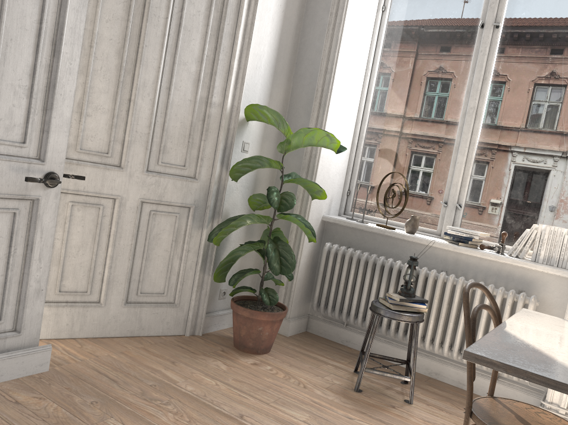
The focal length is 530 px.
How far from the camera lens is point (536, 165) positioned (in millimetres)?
3558

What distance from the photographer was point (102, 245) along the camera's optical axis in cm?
324

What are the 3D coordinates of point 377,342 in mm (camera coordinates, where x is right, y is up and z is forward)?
(687, -957, 3880)

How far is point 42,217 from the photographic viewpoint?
2.60m

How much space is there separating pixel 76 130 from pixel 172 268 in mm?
1064

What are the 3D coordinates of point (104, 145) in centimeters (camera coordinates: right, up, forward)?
(-107, 40, 315)

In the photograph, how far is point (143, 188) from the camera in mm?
3299

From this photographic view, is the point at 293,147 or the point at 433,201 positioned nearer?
the point at 293,147

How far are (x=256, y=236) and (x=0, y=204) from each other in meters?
1.98

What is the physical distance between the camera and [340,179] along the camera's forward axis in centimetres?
423

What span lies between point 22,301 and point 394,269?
90.6 inches

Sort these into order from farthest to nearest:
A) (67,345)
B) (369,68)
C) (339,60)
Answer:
(369,68)
(339,60)
(67,345)

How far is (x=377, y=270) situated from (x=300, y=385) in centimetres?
103

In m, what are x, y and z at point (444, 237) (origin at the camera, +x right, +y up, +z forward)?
(1.12, -0.17, 3.68)

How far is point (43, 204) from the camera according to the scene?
2588 millimetres

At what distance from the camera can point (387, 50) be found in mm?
4180

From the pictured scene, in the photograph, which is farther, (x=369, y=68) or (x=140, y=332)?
(x=369, y=68)

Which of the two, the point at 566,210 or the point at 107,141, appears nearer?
the point at 107,141

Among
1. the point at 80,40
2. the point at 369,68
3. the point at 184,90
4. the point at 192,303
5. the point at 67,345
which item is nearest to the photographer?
the point at 80,40

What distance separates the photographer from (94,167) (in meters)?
3.12

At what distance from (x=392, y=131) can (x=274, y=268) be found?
157 cm

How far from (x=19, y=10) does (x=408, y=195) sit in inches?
103

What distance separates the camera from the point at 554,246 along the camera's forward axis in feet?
10.8
